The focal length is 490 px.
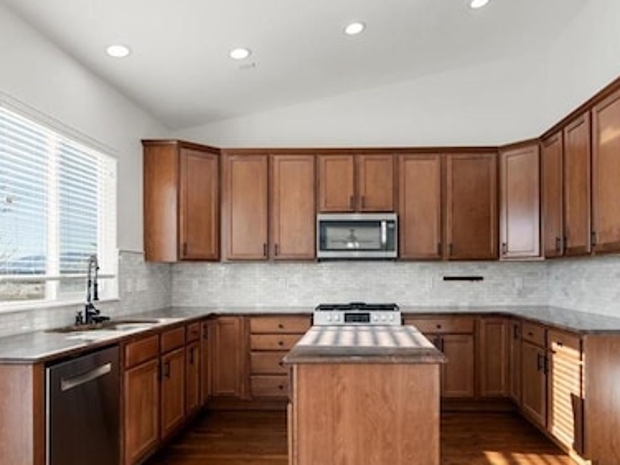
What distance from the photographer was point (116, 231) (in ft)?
13.5

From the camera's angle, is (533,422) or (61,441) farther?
(533,422)

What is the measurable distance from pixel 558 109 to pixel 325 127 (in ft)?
7.37

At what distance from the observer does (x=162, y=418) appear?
10.9ft

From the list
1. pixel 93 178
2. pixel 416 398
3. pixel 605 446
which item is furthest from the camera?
pixel 93 178

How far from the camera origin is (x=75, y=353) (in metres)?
2.36

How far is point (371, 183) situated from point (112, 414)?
2.99 metres

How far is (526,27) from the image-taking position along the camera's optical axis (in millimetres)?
4253

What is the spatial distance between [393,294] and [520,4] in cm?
273

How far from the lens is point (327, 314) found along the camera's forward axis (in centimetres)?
437

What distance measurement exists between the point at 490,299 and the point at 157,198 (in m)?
3.35

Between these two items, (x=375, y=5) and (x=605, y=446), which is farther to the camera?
(x=375, y=5)

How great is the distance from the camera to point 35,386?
2.08m

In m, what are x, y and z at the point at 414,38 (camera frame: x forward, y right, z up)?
(4.08, 0.87, 1.57)

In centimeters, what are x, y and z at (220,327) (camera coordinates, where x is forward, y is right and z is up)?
(449, -81, -88)

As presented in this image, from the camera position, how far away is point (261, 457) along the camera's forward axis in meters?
3.24

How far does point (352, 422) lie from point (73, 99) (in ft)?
9.45

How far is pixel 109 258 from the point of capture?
4.06m

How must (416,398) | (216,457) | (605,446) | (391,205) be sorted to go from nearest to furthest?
(416,398), (605,446), (216,457), (391,205)

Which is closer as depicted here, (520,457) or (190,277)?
(520,457)

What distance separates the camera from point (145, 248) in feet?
14.9

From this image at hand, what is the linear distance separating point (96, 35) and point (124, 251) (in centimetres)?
168

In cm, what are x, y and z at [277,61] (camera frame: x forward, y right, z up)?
(405, -24, 134)
